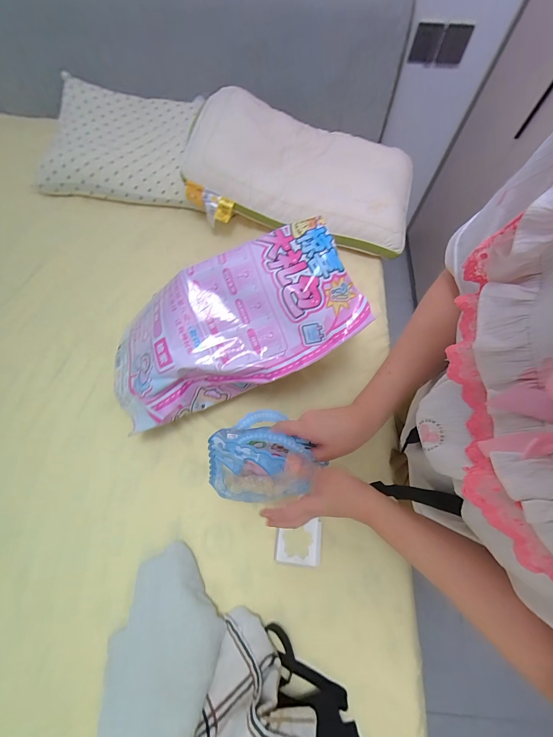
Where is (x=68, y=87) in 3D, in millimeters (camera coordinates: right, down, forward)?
(-652, -882, 917)

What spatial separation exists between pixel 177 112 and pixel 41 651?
4.499 feet

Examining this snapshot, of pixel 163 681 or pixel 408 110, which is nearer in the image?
pixel 163 681

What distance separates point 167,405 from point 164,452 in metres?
0.15

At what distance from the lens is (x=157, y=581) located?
510mm

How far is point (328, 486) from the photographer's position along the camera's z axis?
1.203 feet

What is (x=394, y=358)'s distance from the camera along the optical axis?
0.38m

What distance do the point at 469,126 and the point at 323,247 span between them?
42.57 inches

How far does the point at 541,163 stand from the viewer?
21.9 cm

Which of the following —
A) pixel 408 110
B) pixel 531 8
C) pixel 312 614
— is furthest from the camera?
pixel 408 110

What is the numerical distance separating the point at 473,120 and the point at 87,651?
1.80m

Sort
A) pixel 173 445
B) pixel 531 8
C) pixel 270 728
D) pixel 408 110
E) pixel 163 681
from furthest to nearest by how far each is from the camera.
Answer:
pixel 408 110, pixel 531 8, pixel 173 445, pixel 163 681, pixel 270 728

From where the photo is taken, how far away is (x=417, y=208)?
135.4cm

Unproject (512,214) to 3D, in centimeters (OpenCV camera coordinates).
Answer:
(19.9, -13.0, 24.7)

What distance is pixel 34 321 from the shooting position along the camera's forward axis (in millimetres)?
765

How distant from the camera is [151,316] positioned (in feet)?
1.80

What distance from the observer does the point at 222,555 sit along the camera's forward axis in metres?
0.55

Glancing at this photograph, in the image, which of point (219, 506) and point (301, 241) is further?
point (219, 506)

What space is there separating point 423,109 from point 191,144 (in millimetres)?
858

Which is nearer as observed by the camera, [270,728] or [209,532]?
[270,728]

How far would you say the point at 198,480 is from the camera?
2.015 feet

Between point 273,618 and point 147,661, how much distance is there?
0.672ft

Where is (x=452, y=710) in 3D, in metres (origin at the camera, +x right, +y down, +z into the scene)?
(0.557, 1.083, 0.926)
